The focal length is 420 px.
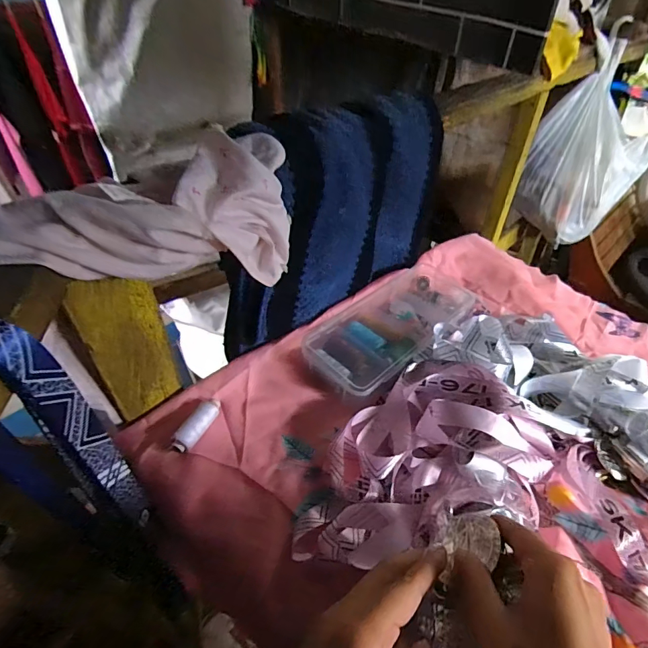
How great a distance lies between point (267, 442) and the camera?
439 millimetres

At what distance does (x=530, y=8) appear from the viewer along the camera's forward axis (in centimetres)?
71.2

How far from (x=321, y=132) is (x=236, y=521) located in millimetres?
380

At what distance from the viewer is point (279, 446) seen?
0.436 metres

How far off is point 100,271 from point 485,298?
51.6 cm

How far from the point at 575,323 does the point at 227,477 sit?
54.0 cm

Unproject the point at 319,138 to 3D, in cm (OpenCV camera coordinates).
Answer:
(0.0, -17.9, 43.5)

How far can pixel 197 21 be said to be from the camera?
3.382 feet

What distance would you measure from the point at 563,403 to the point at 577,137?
2.998ft

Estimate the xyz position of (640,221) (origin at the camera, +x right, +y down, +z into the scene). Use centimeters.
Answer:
(114.0, -36.3, 139.6)

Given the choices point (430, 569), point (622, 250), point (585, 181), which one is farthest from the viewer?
point (622, 250)

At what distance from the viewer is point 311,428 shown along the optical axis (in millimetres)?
456

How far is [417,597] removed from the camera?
20.3 centimetres

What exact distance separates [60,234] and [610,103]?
1261 millimetres

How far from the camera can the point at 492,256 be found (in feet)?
2.296

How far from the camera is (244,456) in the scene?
0.422 m

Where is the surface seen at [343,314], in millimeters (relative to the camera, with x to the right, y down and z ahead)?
(29, -9, 545)

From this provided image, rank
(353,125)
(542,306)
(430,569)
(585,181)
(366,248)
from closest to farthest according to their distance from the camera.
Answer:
(430,569), (353,125), (366,248), (542,306), (585,181)

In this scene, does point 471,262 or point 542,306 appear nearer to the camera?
point 542,306

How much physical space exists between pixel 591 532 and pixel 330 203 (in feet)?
1.421

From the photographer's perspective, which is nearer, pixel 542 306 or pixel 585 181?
pixel 542 306

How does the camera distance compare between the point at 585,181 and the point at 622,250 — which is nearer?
the point at 585,181

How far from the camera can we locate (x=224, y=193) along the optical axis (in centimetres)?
33.9
